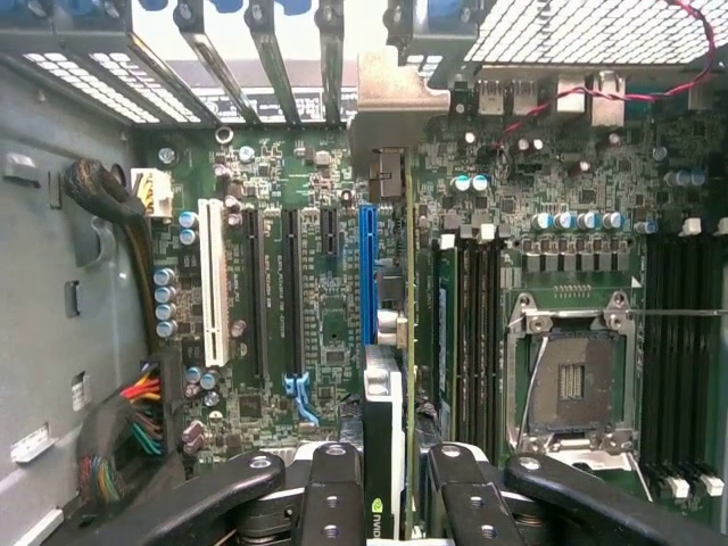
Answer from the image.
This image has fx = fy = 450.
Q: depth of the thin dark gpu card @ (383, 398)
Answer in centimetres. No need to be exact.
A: about 13 centimetres
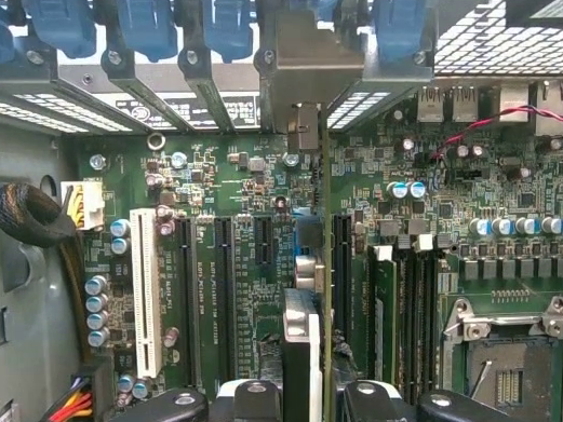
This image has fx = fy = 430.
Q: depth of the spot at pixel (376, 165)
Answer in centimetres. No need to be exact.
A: about 23 centimetres
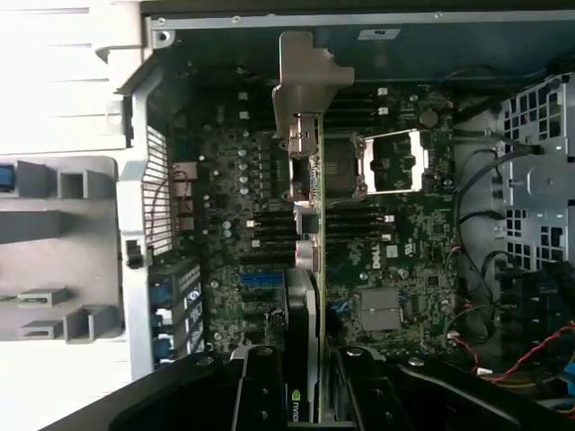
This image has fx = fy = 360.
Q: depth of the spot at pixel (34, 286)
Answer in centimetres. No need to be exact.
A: about 40 centimetres
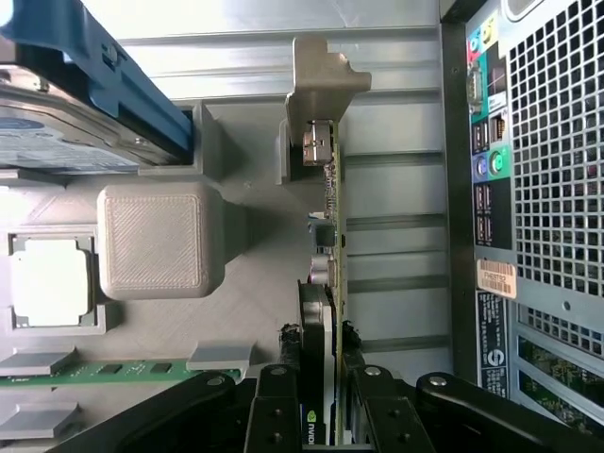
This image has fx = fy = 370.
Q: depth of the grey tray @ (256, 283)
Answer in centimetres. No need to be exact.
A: about 23 centimetres
